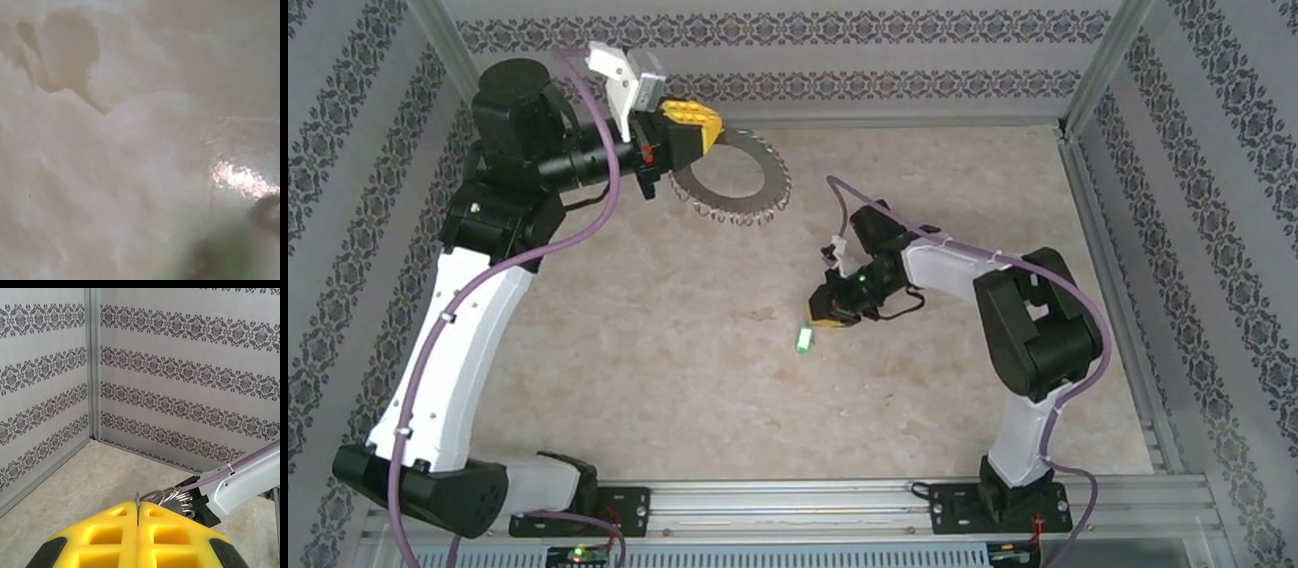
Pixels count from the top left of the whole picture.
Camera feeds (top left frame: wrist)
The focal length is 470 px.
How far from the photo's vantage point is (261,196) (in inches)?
4.18

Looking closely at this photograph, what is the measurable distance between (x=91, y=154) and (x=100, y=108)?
0.055ft

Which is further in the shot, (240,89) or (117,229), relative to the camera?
(117,229)

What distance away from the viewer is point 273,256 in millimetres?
108

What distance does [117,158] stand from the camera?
0.456 ft

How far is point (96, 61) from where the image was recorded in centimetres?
13.4

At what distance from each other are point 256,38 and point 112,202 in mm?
71

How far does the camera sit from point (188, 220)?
12.5cm

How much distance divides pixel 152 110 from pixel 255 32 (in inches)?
1.41

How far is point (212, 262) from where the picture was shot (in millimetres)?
123

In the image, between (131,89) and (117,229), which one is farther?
(117,229)

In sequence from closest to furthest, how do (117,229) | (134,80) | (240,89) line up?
(240,89), (134,80), (117,229)

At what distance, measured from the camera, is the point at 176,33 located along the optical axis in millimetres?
112

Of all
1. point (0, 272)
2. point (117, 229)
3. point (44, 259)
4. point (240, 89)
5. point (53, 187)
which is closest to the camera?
point (240, 89)

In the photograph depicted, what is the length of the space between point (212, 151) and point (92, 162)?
48mm

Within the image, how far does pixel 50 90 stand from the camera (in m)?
0.154

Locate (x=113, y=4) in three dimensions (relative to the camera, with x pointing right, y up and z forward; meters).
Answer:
(-0.007, 0.035, 0.124)

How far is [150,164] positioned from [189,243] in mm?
24

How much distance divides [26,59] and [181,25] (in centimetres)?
6.8

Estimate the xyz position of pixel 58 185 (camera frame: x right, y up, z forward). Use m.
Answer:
(-0.029, -0.017, 0.166)

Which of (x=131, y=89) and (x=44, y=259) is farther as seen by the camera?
(x=44, y=259)

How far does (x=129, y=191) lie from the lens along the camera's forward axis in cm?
13.9

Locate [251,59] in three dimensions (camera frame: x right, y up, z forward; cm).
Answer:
(2.3, 1.7, 10.0)
